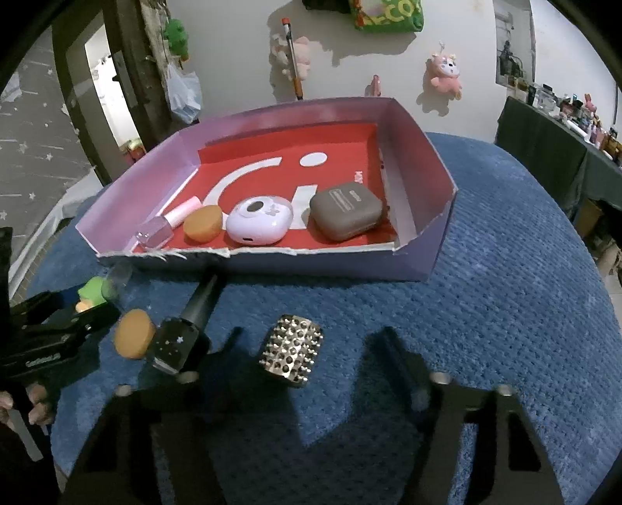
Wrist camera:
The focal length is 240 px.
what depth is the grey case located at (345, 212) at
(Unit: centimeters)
The camera is 16.0 centimeters from the grey case located at (345, 212).

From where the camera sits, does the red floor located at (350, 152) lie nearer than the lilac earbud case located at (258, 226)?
nope

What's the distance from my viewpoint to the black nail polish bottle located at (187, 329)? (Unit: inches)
The depth is 4.7 inches.

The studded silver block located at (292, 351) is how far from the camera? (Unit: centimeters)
The depth is 10.3 centimeters.

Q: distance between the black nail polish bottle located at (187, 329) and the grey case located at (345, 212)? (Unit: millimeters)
About 126 millimeters.

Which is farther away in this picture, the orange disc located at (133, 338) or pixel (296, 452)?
The orange disc located at (133, 338) is further away.

